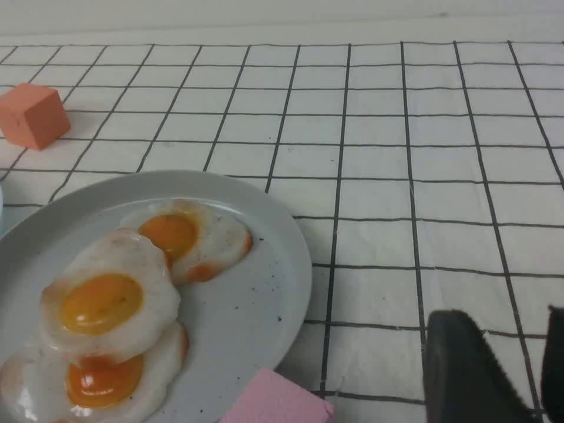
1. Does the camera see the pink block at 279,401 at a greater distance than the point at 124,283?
nope
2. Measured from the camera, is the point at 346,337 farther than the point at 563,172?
nope
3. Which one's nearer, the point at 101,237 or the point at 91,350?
The closer one is the point at 91,350.
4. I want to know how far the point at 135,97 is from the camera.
Maybe 0.461 m.
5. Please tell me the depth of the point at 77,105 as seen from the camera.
Maybe 0.457 m.
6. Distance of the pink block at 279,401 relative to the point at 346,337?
approx 0.067 m
